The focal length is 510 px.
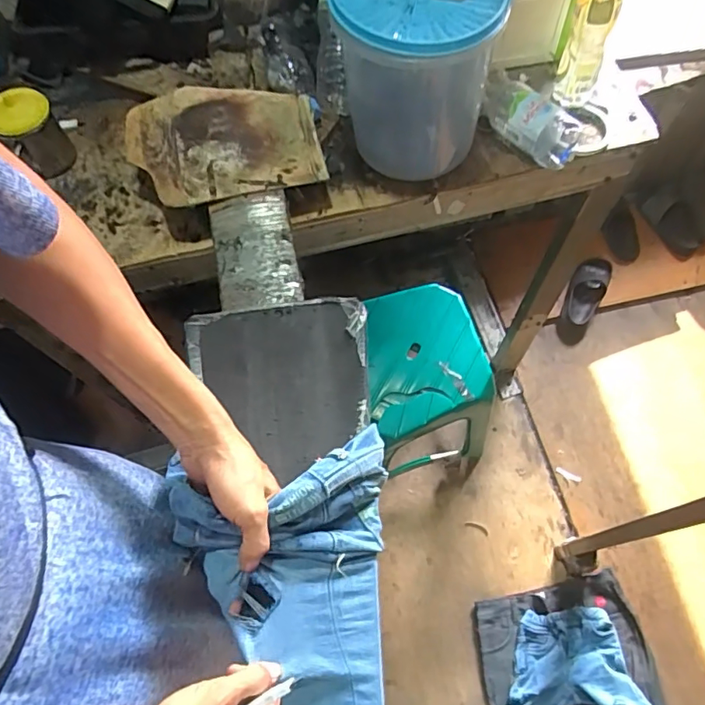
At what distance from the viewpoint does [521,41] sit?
30.00 inches

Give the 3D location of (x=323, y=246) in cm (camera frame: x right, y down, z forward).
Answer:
(-3.9, -15.1, 77.0)

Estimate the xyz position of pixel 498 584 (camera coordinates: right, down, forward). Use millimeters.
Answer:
(388, 617, 1272)

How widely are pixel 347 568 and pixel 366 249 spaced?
118.8 centimetres

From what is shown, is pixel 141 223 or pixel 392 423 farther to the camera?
pixel 392 423

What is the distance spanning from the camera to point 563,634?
1.156 m

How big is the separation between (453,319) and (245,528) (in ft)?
2.431

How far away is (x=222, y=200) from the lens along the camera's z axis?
0.657m

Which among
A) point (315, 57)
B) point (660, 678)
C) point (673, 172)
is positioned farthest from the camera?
point (673, 172)

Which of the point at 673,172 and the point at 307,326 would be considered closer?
the point at 307,326

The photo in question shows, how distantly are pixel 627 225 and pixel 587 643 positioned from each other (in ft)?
4.041

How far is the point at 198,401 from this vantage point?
0.416m

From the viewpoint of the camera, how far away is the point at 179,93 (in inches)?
28.88

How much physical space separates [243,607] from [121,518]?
126mm

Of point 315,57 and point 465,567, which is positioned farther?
point 465,567

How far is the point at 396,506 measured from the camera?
4.383ft

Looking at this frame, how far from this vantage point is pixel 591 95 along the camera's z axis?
2.518 ft

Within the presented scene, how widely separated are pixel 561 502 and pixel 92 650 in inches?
50.33

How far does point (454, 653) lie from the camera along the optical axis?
1218 millimetres

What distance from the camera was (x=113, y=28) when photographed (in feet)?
2.582

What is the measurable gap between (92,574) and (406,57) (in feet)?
1.821

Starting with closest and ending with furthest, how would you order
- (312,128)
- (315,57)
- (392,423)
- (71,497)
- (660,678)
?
(71,497)
(312,128)
(315,57)
(392,423)
(660,678)

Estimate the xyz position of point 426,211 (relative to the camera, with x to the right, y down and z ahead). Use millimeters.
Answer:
(108, -197, 750)
